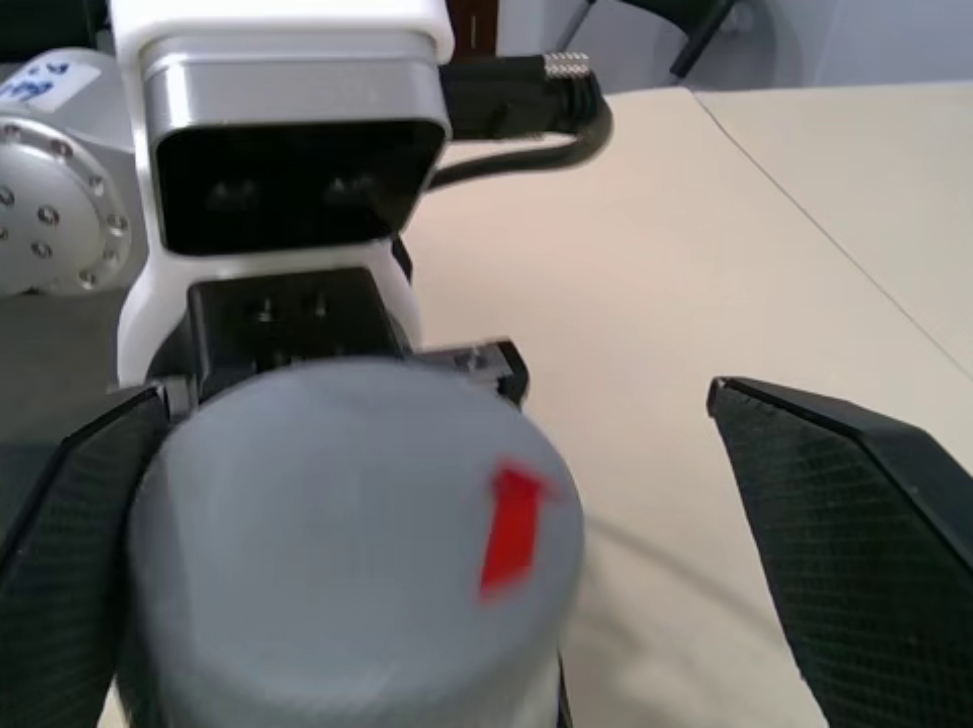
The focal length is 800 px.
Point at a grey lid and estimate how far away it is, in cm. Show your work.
Position in the image: (350, 553)
Edges: (130, 539), (581, 539)
Span in the image = 581 - 130 = 451 px
True span: about 4.5 cm
Depth = focal length * true span / span in the image = 800 * 4.5 / 451 = 8.0 cm
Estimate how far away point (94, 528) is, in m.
0.07
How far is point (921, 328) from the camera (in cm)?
39.4
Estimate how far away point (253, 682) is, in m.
0.07
